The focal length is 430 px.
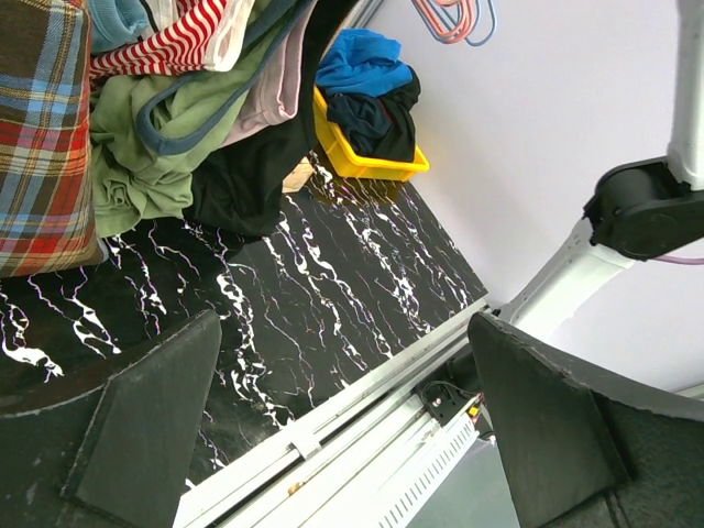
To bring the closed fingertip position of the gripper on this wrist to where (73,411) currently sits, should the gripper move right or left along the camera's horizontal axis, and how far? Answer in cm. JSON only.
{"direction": "left", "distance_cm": 4.4}

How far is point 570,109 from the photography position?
0.781m

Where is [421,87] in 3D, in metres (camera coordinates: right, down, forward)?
(0.152, -0.402, 0.950)

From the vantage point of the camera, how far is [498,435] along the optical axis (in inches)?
4.88

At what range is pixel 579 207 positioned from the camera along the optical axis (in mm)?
804

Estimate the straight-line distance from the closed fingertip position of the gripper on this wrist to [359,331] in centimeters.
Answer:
49.3

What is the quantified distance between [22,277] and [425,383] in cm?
51.6

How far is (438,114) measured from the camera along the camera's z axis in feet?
3.084

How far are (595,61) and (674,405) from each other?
85.6cm

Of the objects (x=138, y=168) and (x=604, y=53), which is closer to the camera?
(x=138, y=168)

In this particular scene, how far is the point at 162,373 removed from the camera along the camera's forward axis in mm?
102

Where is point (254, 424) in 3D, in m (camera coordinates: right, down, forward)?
(-0.108, 0.170, 0.466)

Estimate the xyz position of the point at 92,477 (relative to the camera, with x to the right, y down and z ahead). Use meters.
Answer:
(-0.046, 0.037, 0.075)

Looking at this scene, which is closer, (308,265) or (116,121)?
(116,121)

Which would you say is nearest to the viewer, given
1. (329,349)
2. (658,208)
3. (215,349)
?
(215,349)

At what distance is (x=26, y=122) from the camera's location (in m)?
0.246

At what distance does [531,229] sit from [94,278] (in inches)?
30.16

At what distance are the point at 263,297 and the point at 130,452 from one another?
48.3cm

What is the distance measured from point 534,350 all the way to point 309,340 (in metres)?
0.483

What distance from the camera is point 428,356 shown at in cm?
70.0

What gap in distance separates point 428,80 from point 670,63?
0.437 meters

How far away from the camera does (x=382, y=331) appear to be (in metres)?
0.665

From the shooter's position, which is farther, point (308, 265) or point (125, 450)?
point (308, 265)

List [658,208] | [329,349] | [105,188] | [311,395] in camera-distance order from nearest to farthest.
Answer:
[658,208], [105,188], [311,395], [329,349]

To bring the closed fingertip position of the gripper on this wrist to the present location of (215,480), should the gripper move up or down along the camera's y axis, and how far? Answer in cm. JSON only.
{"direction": "down", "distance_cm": 18.7}

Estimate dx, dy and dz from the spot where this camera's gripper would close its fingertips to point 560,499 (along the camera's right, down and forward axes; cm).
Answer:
(4.5, 2.9, -6.1)

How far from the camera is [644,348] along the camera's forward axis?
78.5 cm
